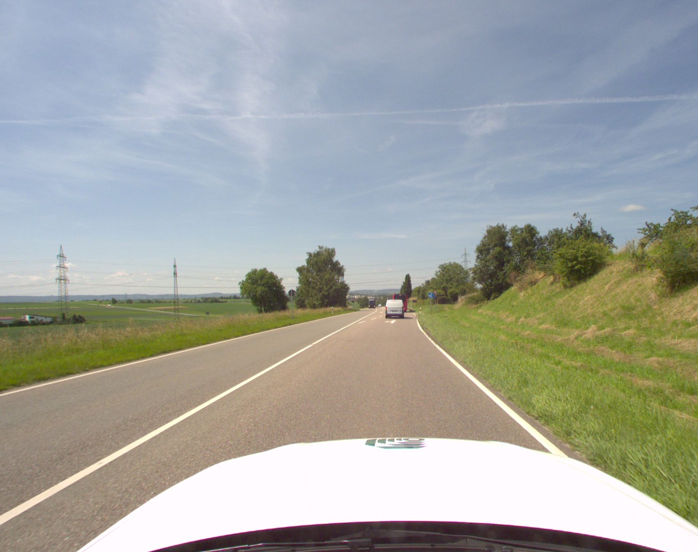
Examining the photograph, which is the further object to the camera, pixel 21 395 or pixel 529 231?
pixel 529 231

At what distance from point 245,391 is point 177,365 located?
3816 millimetres

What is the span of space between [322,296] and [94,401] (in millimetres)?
66410

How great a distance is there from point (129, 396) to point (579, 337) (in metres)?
11.7

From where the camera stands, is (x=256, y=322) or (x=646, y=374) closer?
(x=646, y=374)

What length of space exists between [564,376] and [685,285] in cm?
675

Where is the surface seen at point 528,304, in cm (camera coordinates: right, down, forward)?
(1008, 157, 1919)

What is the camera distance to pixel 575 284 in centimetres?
1666

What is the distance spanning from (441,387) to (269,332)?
1510 cm

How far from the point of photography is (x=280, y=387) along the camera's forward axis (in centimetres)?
672

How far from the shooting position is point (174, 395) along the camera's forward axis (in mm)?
6318

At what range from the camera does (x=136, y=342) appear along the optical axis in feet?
47.3

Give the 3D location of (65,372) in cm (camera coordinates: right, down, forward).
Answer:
(-615, 212, 863)

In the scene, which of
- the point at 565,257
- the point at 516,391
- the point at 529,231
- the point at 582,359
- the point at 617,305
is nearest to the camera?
the point at 516,391

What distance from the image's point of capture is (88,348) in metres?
12.4

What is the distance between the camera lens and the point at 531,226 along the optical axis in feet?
150

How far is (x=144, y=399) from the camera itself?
6152 mm

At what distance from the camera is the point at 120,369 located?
911cm

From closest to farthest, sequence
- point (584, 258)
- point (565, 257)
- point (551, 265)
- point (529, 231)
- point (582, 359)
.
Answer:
1. point (582, 359)
2. point (584, 258)
3. point (565, 257)
4. point (551, 265)
5. point (529, 231)

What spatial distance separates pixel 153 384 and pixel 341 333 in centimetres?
1141

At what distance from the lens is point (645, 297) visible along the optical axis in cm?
1027

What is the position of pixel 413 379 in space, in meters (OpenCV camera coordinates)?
(1.30, 2.01, 6.92)

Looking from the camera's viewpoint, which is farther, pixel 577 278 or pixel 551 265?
pixel 551 265
